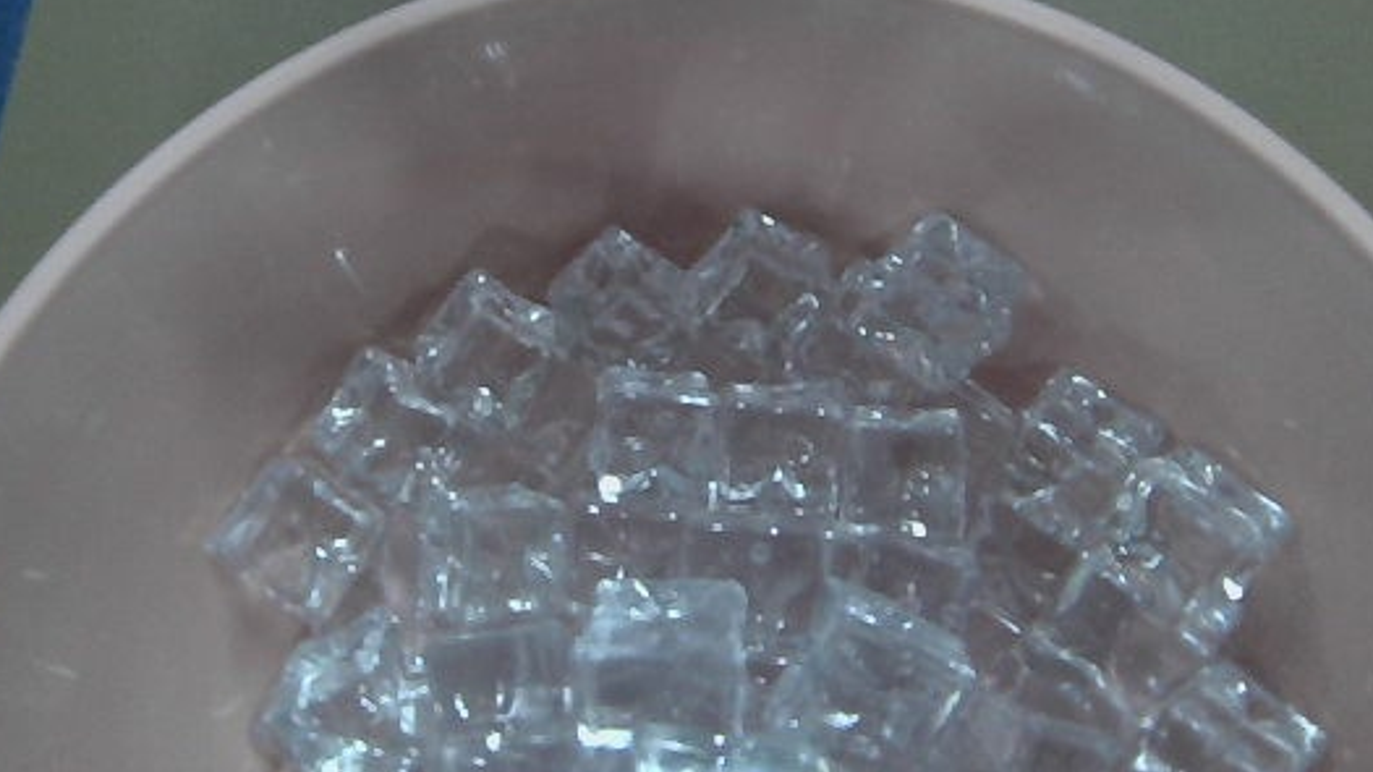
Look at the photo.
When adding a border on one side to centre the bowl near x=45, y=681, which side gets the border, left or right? left
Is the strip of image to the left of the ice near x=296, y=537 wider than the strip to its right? no
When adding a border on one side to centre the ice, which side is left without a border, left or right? right
